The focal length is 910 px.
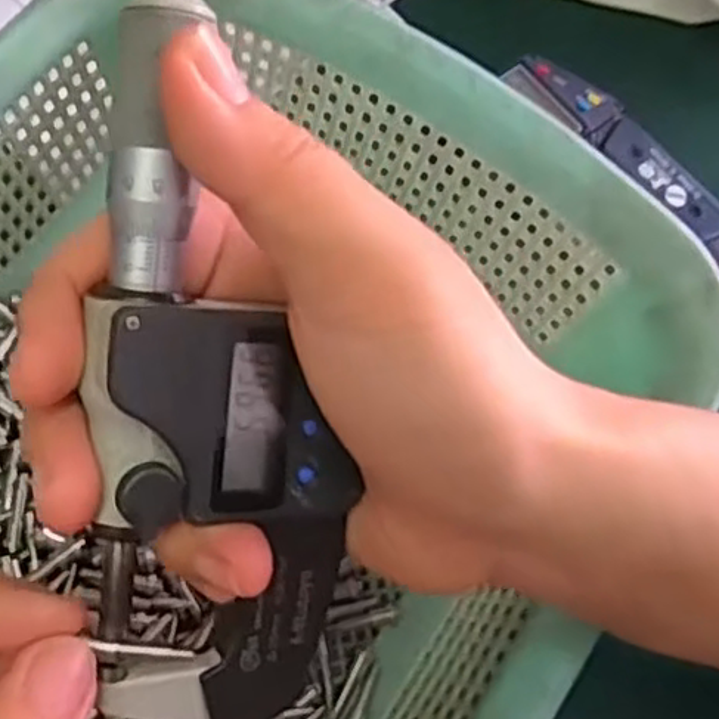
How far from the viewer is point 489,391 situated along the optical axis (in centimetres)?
15.7

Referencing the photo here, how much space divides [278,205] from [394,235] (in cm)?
2.1

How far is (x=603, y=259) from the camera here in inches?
10.71

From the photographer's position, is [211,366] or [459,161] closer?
[211,366]

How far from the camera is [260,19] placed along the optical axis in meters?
0.266

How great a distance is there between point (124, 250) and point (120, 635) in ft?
0.254

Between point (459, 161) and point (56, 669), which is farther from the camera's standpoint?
point (459, 161)

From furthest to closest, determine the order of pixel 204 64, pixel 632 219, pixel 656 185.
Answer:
pixel 656 185 > pixel 632 219 > pixel 204 64

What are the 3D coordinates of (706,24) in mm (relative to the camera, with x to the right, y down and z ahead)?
(135, -132, 374)

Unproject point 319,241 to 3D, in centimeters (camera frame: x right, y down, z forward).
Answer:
(-0.7, -2.0, 15.3)

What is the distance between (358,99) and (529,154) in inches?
2.16

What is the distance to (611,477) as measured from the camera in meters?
0.176

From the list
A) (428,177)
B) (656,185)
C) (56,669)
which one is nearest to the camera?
(56,669)

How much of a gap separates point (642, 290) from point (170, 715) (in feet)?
0.556

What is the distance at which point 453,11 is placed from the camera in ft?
1.231

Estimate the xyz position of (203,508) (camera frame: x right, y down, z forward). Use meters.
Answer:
(-0.030, 0.028, 0.171)

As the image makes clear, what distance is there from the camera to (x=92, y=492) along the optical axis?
0.165 meters

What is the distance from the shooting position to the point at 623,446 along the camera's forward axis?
0.585ft

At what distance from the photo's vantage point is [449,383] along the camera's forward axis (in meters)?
0.155

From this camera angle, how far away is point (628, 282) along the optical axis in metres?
0.267

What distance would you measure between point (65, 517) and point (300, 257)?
0.064 meters

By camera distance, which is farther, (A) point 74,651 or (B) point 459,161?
(B) point 459,161

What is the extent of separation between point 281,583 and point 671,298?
13.8cm
